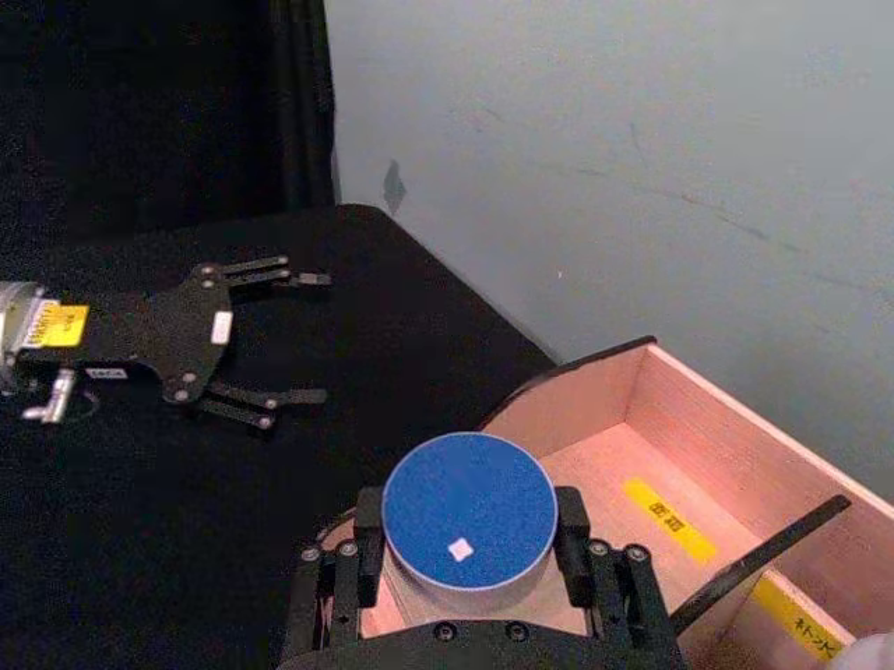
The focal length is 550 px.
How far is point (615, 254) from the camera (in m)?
0.408
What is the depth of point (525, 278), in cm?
52.0
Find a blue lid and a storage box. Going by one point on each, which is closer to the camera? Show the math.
Blue lid: at (470, 508), depth ≈ 14.7 cm
Storage box: at (680, 473), depth ≈ 28.2 cm
Depths: 14.7 < 28.2
Answer: blue lid
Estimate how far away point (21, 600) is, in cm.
30.0
